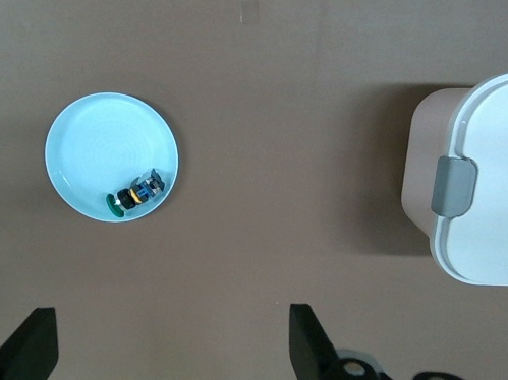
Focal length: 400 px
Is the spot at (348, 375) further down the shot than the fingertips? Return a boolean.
True

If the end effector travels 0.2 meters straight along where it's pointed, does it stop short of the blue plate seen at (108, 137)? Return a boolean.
True

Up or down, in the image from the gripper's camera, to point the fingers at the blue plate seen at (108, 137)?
Up

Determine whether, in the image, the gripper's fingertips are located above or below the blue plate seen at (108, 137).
Below

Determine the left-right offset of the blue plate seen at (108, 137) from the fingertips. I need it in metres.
0.120 meters to the left

